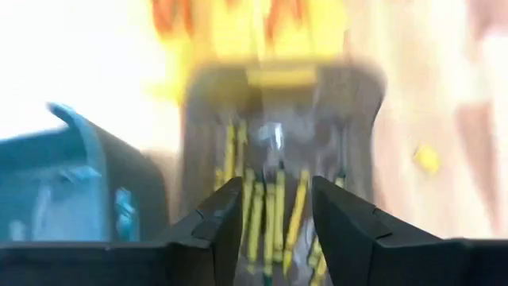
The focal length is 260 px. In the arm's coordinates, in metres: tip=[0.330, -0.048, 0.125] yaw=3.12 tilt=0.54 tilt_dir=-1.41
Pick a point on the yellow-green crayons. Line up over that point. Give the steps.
Yellow-green crayons: at (295, 218)
Where the gripper would land: (283, 191)
Gap right in the image ≈ 0.012 m
Gap up in the image ≈ -0.025 m
Image right, in the arm's axes = (cos(yaw), sin(yaw)) = (cos(3.12), sin(3.12)) = (-1.000, 0.022)
Image up, in the arm's axes = (-sin(yaw), cos(yaw)) = (-0.022, -1.000)
Move = gap right × image right + gap up × image up = 0.012 × (-1.000, 0.022) + (-0.025) × (-0.022, -1.000) = (-0.011, 0.025) m
Target = tip + move = (0.330, -0.048) + (-0.011, 0.025) = (0.319, -0.023) m
Distance to move = √((-0.011)² + 0.025²) = 0.027 m
Already lined up (within 0.02 m)? 0.027 ≥ 0.02, so no
